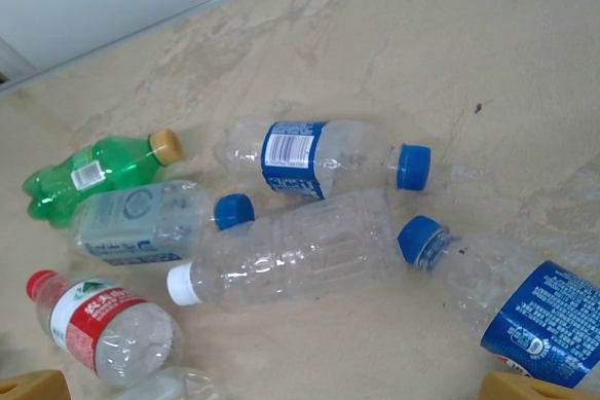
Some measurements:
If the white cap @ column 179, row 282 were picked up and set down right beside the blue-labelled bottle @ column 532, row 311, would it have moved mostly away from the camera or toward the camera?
toward the camera

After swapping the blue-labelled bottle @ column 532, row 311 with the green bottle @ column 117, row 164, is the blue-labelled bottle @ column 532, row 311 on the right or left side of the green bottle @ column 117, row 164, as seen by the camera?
left

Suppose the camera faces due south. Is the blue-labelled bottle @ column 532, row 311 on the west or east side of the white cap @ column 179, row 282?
west

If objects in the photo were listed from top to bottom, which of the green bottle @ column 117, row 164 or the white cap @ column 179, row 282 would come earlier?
the green bottle

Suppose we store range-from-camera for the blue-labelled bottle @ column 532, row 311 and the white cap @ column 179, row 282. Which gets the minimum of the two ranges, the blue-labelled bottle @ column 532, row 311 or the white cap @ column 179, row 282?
the blue-labelled bottle

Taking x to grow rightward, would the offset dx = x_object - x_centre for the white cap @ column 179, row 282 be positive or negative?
negative

